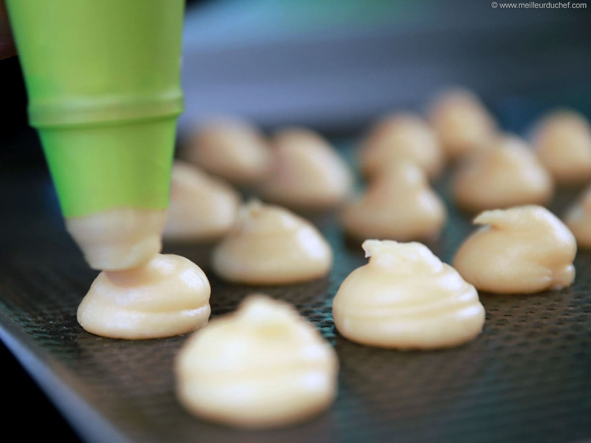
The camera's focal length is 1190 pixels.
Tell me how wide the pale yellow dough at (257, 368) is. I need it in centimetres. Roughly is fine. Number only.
4

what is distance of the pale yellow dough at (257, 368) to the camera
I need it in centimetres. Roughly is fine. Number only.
29

